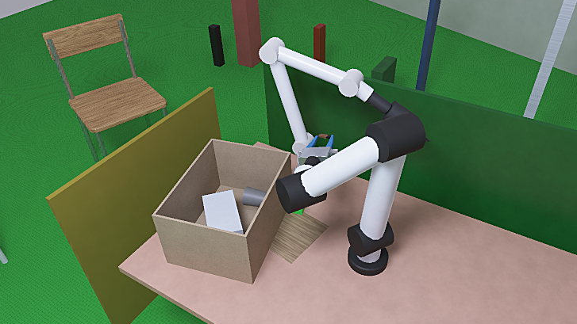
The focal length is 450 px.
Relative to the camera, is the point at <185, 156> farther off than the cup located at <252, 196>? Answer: Yes
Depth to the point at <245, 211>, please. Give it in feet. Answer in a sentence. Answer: It's 5.3 ft away.
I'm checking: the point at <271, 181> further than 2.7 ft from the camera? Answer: Yes
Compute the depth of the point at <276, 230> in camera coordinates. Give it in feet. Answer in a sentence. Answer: I'd estimate 5.1 ft.
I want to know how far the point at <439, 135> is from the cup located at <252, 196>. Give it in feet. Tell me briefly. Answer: Around 2.3 ft, point to point.
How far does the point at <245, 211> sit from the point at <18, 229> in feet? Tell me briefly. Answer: Around 5.1 ft, point to point.
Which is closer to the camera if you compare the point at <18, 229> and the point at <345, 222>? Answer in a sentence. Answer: The point at <345, 222> is nearer the lens.
